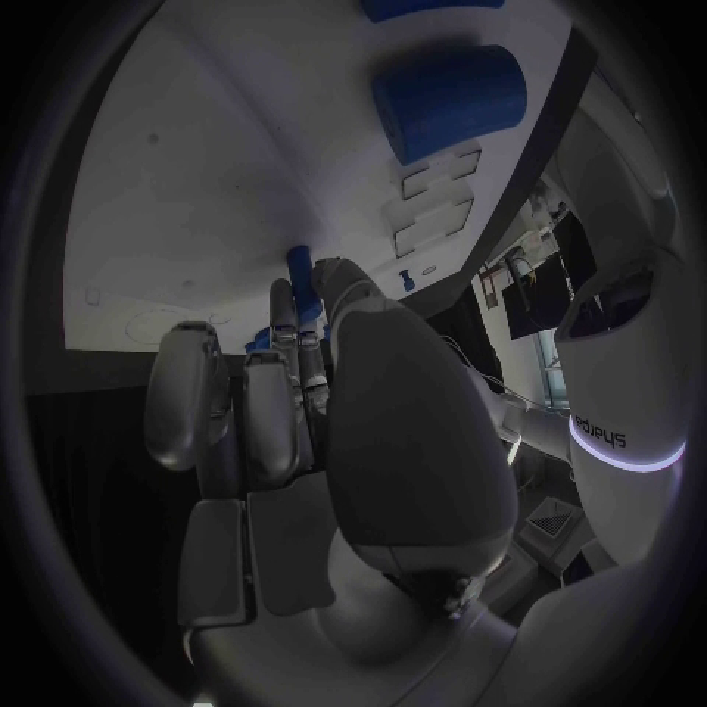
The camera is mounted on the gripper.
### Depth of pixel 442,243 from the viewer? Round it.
About 0.20 m from the camera.

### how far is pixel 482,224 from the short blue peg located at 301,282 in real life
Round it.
Looks like 0.23 m.

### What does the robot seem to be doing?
It seems to be gripping a small blue piece with its fingertips at a white table.

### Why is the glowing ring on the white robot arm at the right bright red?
The glowing ring isn't red; it is a pale white-violet.

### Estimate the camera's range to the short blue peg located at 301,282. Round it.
0.12 m or so.

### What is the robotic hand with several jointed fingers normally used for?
It is normally used for gripping and handling objects.

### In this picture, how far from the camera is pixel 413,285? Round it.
Looks like 0.22 m.

